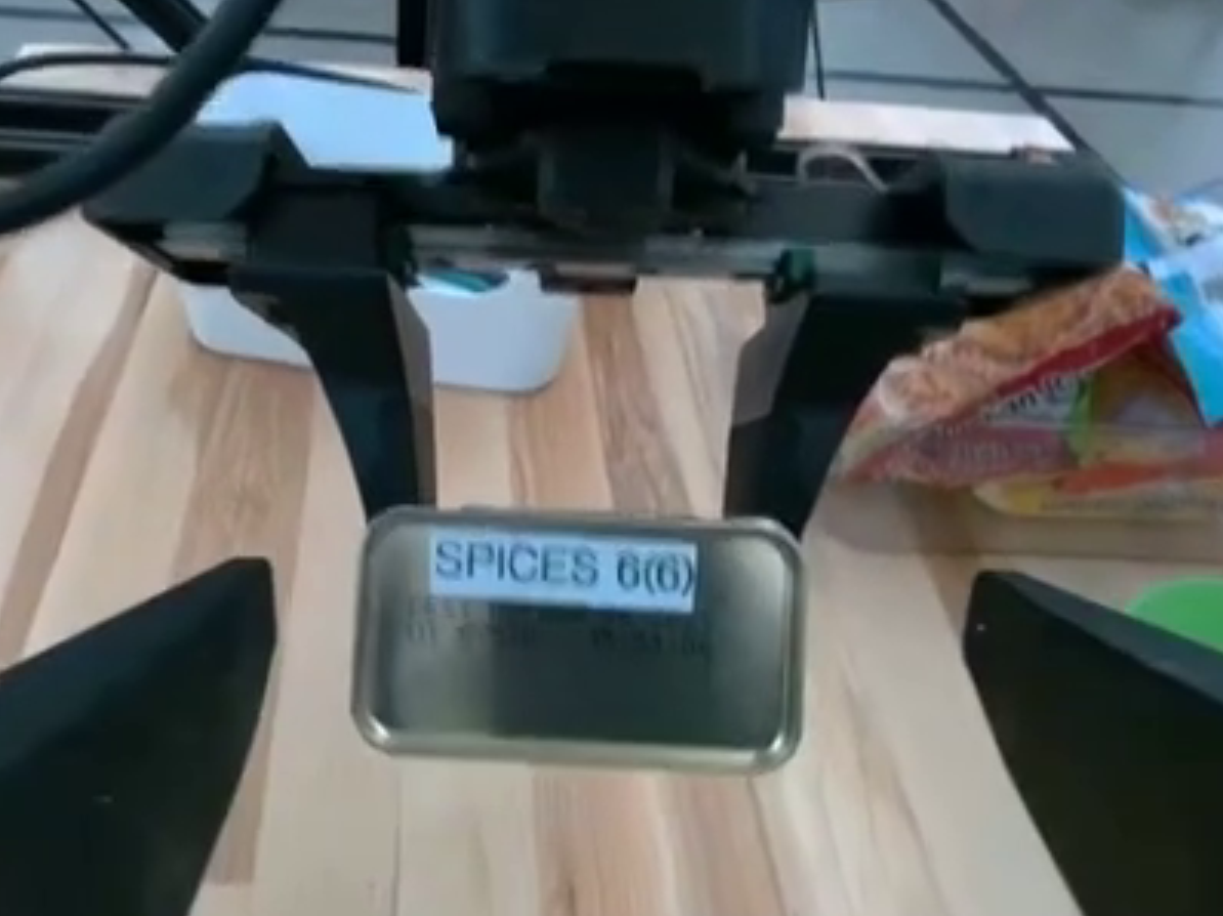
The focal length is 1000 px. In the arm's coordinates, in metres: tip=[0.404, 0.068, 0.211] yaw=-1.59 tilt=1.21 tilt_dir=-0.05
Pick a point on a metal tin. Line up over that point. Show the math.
Metal tin: pixel (585, 677)
Going straight down, the gripper lands at: (596, 752)
Error right in the image ≈ -0.002 m
Error up in the image ≈ 0.008 m
Image right, in the arm's axes = (cos(yaw), sin(yaw)) = (cos(-1.59), sin(-1.59)) = (-0.019, -1.000)
Image up, in the arm's axes = (-sin(yaw), cos(yaw)) = (1.000, -0.019)
Move = error right × image right + error up × image up = -0.002 × (-0.019, -1.000) + 0.008 × (1.000, -0.019) = (0.008, 0.002) m
Target = tip + move = (0.404, 0.068) + (0.008, 0.002) = (0.412, 0.070) m
Length of the move = √(0.008² + 0.002²) = 0.008 m
Already lined up (within 0.02 m)? 0.008 < 0.02, so yes
